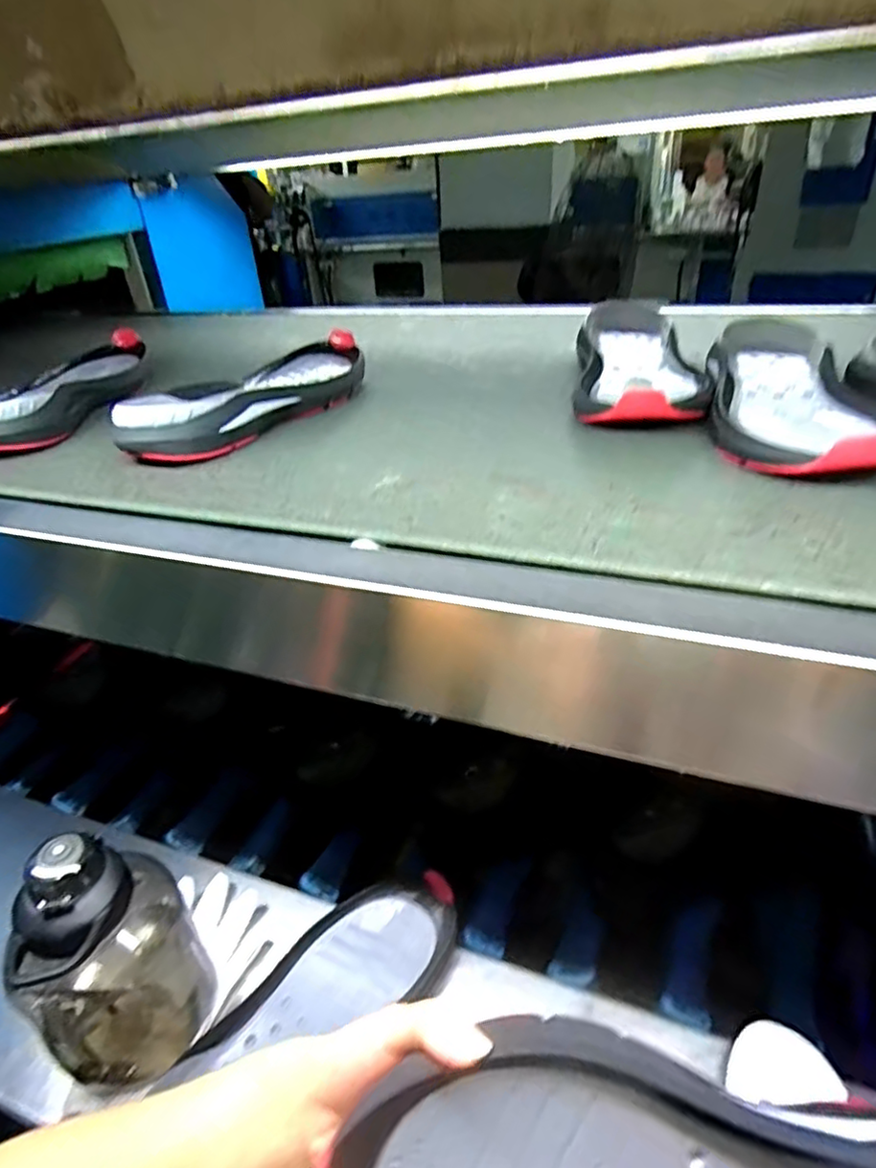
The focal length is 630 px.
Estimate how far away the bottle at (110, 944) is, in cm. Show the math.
Edges: (84, 831), (84, 1085)
True size ≈ 19.5 cm
Size in the image = 1085 − 831 = 254 px
Distance from the camera = focal length × true size / size in the image = 630 × 19.5 / 254 = 48.4 cm
